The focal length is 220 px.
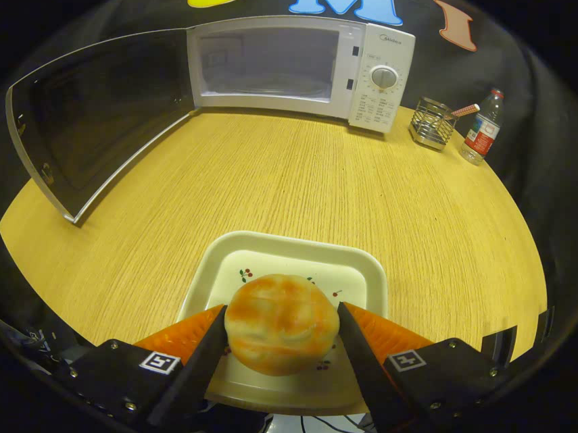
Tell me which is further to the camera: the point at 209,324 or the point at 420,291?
the point at 420,291

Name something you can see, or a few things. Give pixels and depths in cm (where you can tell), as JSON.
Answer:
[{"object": "pale square plate", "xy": [366, 274], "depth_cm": 18.3}, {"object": "microwave", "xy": [299, 65]}, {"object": "bottle", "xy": [483, 127]}, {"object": "wire holder", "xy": [432, 123]}, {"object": "bun", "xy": [281, 332]}, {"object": "control panel", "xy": [383, 82], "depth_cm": 24.8}]

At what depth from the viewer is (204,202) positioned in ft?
0.78

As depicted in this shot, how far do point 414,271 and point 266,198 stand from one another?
7.21 inches

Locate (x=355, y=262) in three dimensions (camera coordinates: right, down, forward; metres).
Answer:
(0.060, 0.046, 0.187)

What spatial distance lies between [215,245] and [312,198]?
0.12 metres

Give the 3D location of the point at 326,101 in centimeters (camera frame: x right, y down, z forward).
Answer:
(6.8, -23.6, 34.3)

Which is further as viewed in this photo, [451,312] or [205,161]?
[205,161]

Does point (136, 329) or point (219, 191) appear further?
point (219, 191)

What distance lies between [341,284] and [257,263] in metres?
0.08

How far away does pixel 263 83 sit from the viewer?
0.36 metres

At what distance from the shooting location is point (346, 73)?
27.9cm

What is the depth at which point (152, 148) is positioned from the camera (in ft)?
1.02

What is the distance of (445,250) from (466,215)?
0.308 ft

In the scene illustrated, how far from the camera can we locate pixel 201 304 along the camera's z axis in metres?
0.15

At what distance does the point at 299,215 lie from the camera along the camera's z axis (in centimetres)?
23.2

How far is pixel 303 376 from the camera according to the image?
0.399ft

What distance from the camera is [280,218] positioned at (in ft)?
0.75
